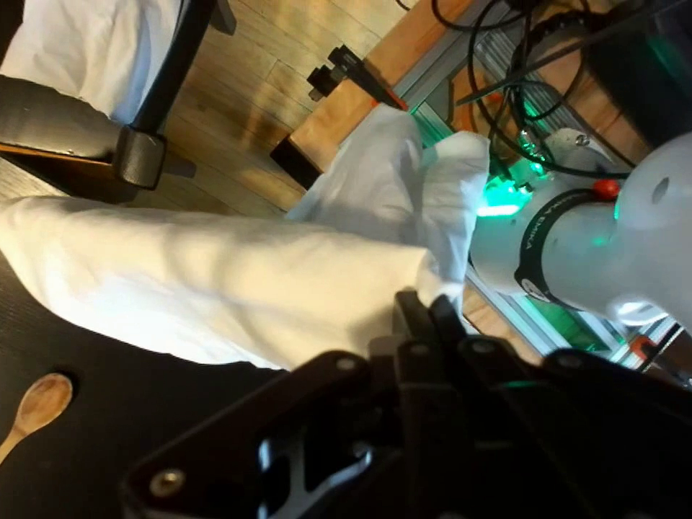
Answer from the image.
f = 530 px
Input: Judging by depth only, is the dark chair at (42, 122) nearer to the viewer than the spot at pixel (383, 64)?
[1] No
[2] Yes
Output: [1] No
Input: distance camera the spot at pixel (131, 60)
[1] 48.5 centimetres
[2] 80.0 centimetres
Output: [2] 80.0 centimetres
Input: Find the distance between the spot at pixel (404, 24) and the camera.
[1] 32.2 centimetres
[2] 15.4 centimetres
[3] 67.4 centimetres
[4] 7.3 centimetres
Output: [3] 67.4 centimetres
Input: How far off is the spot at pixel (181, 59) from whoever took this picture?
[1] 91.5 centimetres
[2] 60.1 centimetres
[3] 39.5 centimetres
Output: [3] 39.5 centimetres
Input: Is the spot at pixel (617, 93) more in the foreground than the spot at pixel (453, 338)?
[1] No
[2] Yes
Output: [1] No
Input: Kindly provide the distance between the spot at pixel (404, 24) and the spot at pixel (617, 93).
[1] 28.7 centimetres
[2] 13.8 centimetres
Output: [1] 28.7 centimetres
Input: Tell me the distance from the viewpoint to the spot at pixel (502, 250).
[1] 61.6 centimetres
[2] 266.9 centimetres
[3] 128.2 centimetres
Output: [1] 61.6 centimetres
